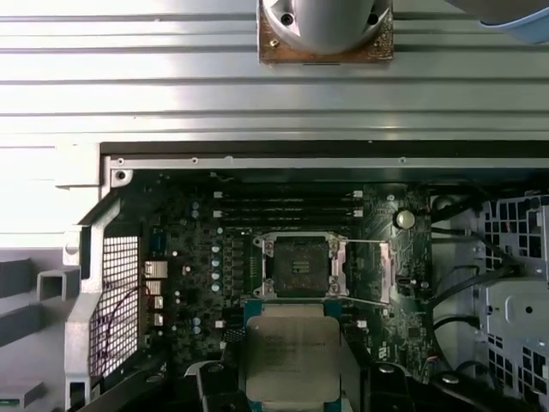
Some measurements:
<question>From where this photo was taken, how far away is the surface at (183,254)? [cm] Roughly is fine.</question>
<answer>I'd estimate 37 centimeters.</answer>
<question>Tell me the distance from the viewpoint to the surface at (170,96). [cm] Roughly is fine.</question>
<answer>Around 40 centimeters.</answer>
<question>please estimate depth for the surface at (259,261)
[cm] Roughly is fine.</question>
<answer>The surface at (259,261) sits about 37 centimeters away.</answer>
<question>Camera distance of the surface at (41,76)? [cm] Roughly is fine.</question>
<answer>It's roughly 41 centimeters from the lens.</answer>
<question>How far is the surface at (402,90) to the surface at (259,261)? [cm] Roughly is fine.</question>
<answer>Best guess: 26 centimeters.</answer>
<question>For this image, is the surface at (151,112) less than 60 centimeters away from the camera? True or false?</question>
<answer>True</answer>
